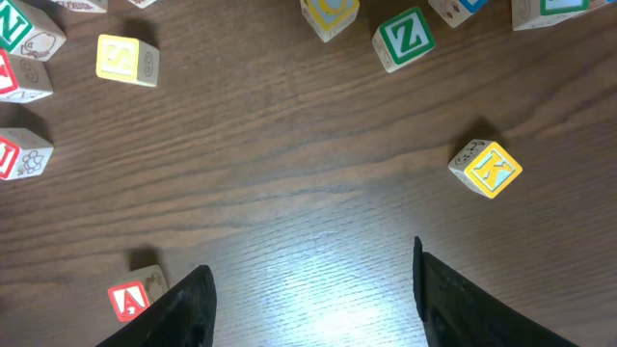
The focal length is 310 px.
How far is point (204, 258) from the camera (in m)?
0.270
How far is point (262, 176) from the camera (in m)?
0.257
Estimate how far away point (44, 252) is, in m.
0.277
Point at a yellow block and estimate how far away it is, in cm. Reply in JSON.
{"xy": [119, 48], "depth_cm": 21.8}
